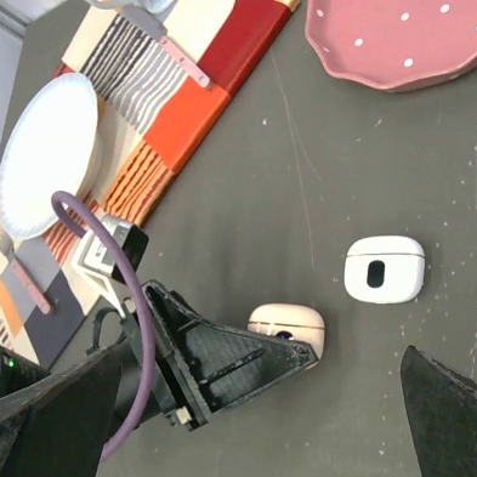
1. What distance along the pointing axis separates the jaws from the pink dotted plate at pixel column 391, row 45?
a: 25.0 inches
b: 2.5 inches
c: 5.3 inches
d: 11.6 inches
d
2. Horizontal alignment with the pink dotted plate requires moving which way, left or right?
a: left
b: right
b
